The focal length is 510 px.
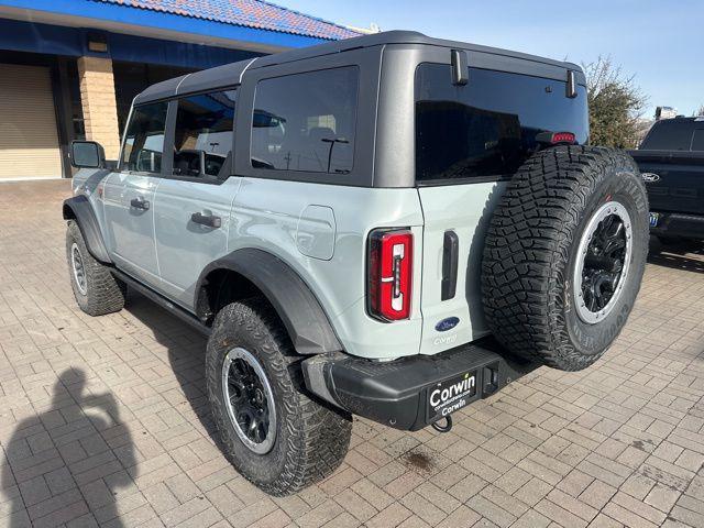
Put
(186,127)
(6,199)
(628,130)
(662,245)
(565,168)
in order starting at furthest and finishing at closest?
1. (628,130)
2. (6,199)
3. (662,245)
4. (186,127)
5. (565,168)

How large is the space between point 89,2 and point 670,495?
35.7 feet

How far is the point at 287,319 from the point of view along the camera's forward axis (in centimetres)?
213

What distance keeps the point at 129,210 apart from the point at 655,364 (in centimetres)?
422

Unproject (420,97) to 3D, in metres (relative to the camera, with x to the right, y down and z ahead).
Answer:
(0.27, -0.66, 2.04)

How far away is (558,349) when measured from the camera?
7.09ft

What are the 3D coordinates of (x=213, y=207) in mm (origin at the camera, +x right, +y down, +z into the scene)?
(-751, -308, 2797)

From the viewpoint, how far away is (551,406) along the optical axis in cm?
342

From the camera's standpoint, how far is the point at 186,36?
452 inches

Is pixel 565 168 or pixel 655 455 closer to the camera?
pixel 565 168

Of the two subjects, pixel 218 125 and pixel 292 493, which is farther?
pixel 218 125

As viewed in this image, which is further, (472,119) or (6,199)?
(6,199)

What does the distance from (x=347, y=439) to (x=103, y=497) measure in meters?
1.25

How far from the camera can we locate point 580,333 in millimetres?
2271

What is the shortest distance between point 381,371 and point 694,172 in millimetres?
5631

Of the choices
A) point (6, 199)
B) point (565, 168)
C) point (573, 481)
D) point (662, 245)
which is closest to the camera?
point (565, 168)

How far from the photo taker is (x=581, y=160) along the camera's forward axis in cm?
214

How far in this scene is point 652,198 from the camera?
6.35 metres

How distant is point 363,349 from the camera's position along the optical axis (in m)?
2.07

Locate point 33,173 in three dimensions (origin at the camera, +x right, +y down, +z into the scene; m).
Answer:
(-10.43, -2.97, 16.84)

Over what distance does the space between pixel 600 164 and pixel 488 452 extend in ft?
5.55

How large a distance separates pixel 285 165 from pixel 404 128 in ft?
2.24

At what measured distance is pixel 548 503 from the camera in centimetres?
252
